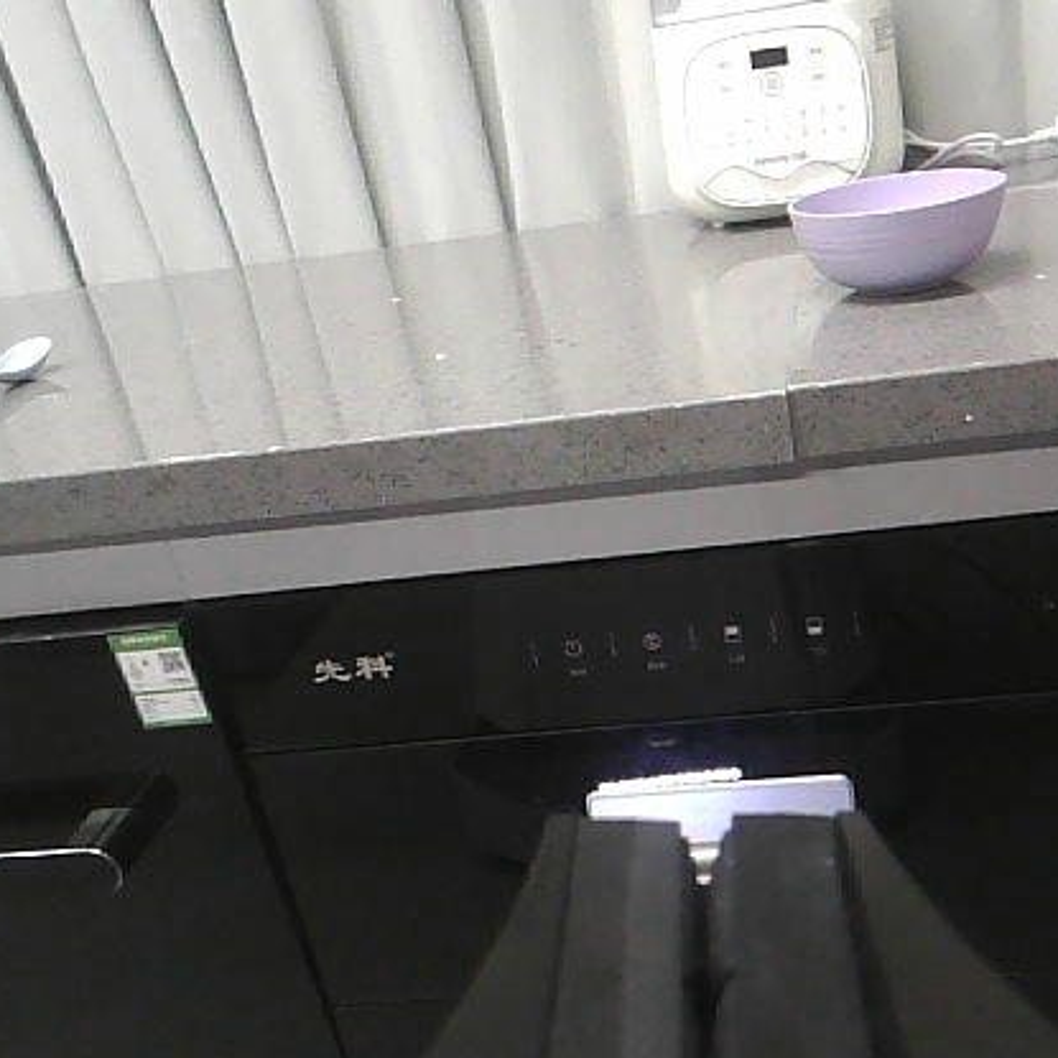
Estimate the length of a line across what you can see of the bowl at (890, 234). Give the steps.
True span: about 11.7 cm
Opposite edges: (802, 247), (996, 219)
Span in the image = sqrt((996 - 802)^2 + (247 - 219)^2) = 196 px
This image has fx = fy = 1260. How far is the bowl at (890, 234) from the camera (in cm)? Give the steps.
Depth = focal length * true span / span in the image = 1260 * 11.7 / 196 = 75.2 cm
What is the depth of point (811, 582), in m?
0.71
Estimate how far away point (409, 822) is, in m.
0.81
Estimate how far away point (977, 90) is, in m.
1.19
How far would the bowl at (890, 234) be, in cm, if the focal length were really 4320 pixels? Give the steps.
Depth = focal length * true span / span in the image = 4320 * 11.7 / 196 = 257.9 cm
